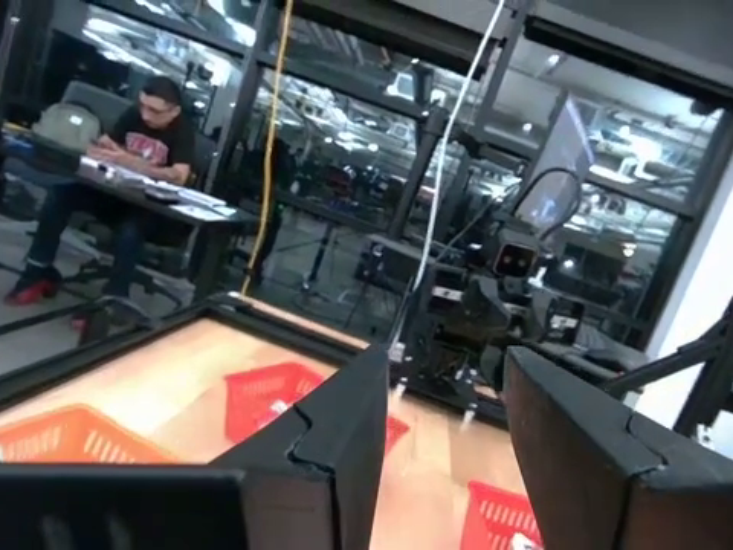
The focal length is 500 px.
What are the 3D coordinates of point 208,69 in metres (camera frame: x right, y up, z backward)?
(-1.081, 1.409, -3.444)

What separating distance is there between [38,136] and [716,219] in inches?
148.17

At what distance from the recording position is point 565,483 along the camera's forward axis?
7.3 cm

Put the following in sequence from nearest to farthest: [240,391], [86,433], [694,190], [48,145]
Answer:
[86,433], [240,391], [48,145], [694,190]

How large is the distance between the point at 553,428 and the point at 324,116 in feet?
12.058

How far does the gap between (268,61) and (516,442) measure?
3.713 meters

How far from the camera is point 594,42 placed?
9.653 feet

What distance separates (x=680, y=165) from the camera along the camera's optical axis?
127.51 inches

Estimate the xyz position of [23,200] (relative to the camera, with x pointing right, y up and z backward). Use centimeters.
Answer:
(-225.5, 48.7, -333.9)

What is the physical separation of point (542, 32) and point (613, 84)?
697mm

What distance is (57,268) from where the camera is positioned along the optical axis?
2941 millimetres

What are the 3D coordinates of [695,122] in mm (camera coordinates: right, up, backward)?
(2188, 1011, -3168)

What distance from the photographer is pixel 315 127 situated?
356.4 cm

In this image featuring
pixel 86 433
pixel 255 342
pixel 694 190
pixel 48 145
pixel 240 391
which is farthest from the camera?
pixel 694 190

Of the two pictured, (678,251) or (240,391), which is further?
(678,251)

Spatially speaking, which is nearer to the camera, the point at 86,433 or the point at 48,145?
the point at 86,433

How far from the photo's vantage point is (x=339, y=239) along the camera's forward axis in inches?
140.56

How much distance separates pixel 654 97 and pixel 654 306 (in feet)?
4.641

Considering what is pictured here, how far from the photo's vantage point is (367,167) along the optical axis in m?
3.591

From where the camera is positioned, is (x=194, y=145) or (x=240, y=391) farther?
(x=194, y=145)

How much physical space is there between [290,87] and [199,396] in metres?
3.357

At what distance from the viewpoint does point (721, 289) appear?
9.142 feet

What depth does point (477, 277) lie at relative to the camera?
572mm
